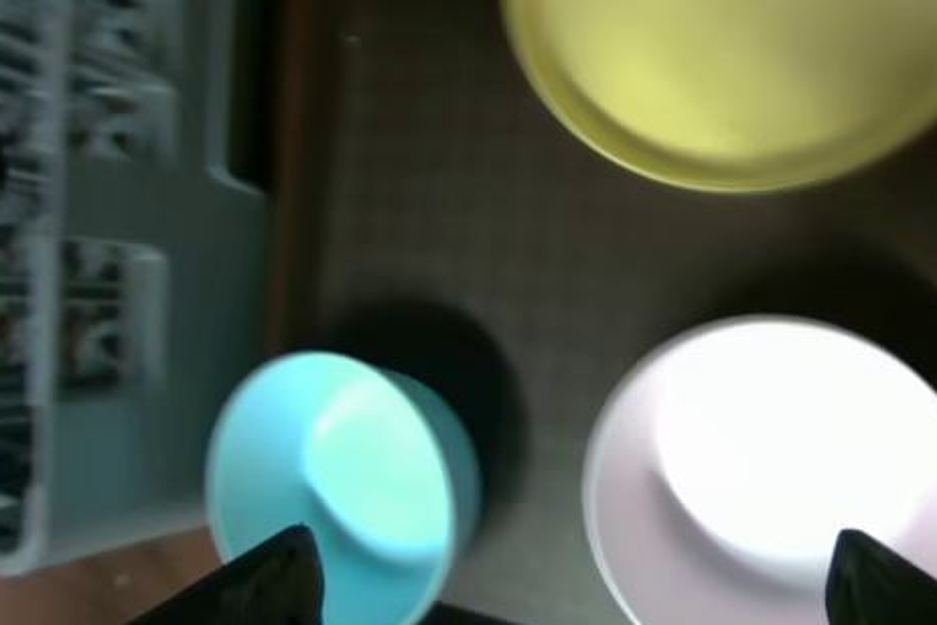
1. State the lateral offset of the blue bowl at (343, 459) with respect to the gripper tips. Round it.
My estimate is 11 centimetres to the left.
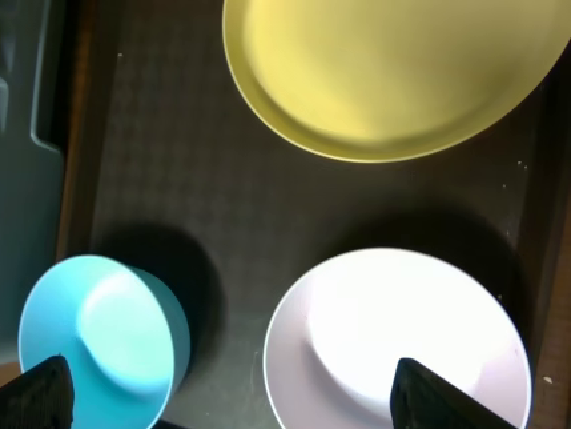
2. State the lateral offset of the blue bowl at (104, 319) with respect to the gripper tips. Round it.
My estimate is 9 centimetres to the left.
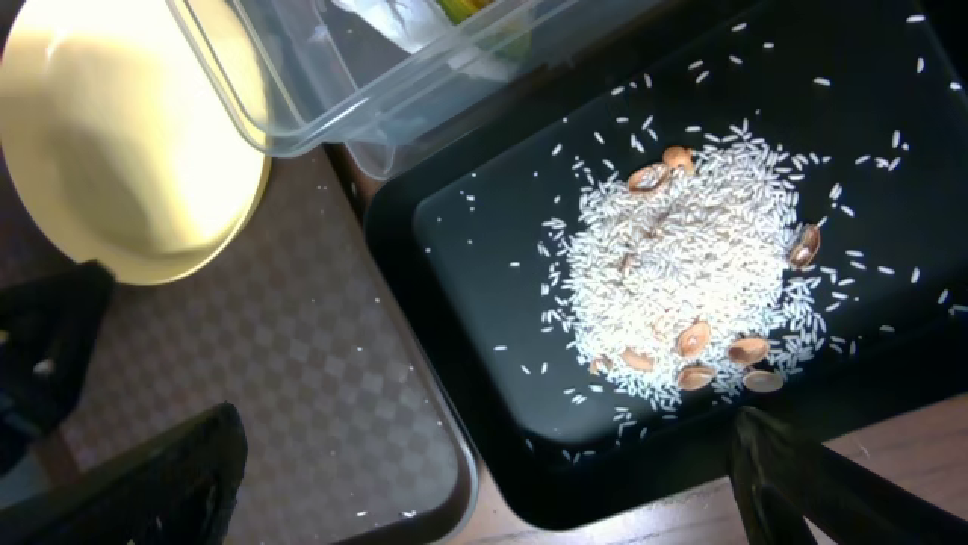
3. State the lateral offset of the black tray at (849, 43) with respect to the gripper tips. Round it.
My estimate is 16 centimetres to the right.
